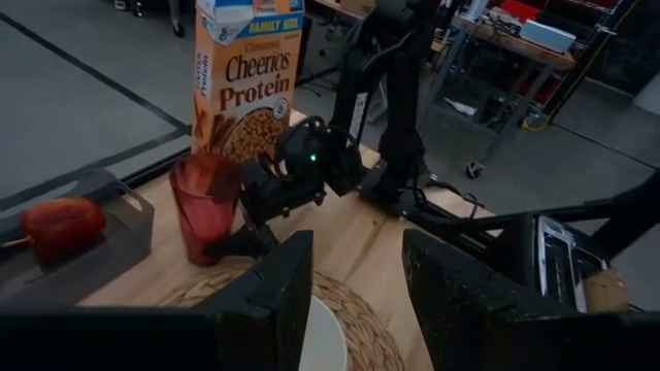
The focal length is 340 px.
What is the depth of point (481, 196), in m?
2.50
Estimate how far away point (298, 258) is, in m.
0.08
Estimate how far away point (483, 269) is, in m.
0.08
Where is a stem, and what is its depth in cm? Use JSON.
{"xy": [26, 240], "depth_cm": 41.9}
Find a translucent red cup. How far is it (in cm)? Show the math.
Location: (204, 175)
Edge pixels: (204, 152), (204, 265)
Span in the image = 265 - 152 = 113 px
True span ≈ 16.7 cm
Depth = focal length · true span / span in the image = 340 · 16.7 / 113 = 50.2 cm
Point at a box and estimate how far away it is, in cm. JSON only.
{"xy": [249, 35], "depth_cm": 49.6}
